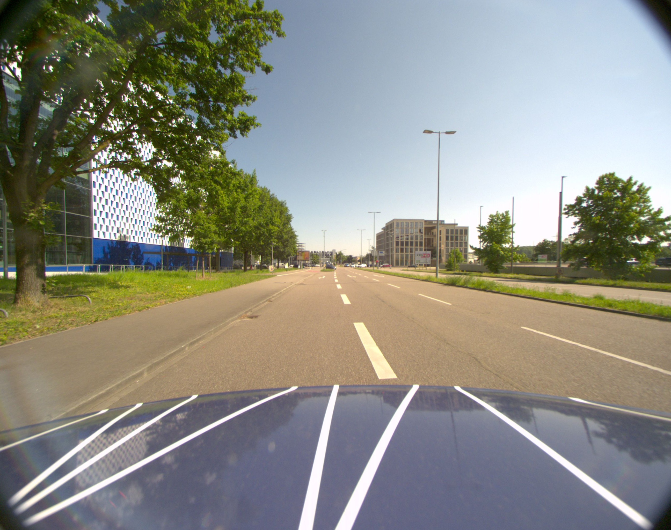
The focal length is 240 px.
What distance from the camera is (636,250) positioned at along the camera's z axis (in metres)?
21.4

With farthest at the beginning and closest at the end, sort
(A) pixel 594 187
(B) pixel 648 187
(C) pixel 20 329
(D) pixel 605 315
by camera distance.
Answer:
1. (A) pixel 594 187
2. (B) pixel 648 187
3. (D) pixel 605 315
4. (C) pixel 20 329

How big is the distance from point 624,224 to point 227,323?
32317mm

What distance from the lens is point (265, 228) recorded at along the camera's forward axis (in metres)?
31.0

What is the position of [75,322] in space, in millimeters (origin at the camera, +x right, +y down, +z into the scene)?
(-6813, 1419, 6141)

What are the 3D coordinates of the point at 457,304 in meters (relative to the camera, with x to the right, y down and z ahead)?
(4.70, 1.44, 9.19)

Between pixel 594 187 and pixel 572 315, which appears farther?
pixel 594 187

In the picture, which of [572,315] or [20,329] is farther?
[572,315]

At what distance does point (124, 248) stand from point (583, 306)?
4111cm

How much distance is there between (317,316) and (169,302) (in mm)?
6340

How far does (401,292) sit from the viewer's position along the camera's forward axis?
13.2 m

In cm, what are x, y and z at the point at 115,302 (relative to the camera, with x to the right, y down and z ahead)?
(-828, 132, 883)

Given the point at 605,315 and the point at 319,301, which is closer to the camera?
the point at 605,315

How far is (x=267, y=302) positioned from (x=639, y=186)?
34.2 meters

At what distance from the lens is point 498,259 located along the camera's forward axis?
38440 millimetres

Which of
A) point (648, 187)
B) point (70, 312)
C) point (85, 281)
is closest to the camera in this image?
point (70, 312)

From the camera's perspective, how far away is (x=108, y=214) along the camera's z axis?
27.3 m

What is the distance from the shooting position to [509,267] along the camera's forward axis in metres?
42.6

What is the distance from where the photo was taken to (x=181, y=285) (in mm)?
13277

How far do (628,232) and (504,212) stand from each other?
17.3 metres

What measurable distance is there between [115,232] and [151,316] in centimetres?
3005

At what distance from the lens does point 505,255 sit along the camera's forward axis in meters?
36.9

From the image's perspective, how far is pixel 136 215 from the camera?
3131 cm
